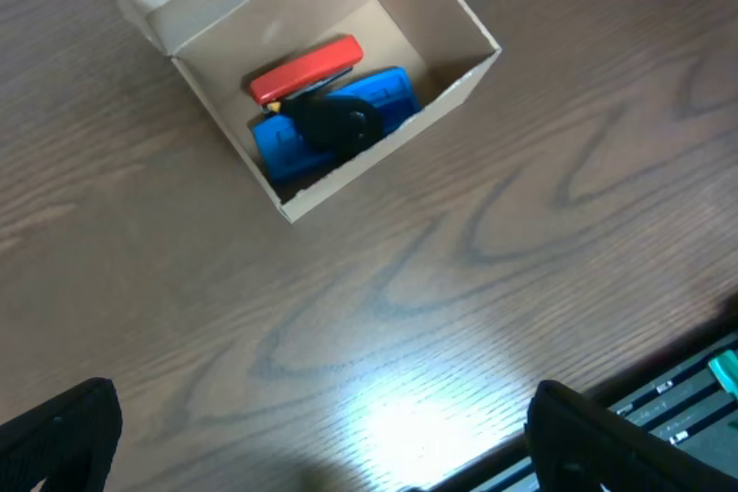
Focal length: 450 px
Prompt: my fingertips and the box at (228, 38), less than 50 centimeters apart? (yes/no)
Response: yes

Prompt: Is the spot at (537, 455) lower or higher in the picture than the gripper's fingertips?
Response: lower

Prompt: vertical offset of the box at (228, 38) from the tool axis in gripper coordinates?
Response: up: 6.6 centimeters

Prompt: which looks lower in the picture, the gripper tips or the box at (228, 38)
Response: the gripper tips

